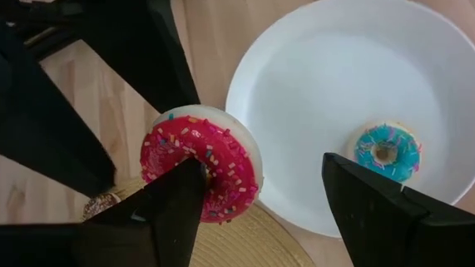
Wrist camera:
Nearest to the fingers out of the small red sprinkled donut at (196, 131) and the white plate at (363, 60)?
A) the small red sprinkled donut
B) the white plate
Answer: A)
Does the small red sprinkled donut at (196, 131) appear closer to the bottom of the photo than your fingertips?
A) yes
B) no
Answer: B)
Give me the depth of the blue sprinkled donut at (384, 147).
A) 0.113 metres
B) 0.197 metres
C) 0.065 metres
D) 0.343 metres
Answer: B)
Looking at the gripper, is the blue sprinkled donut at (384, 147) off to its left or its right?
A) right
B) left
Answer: A)
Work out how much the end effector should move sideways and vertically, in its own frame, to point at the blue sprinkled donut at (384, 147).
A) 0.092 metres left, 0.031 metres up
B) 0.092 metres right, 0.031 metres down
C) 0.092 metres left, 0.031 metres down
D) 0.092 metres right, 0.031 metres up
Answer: B)
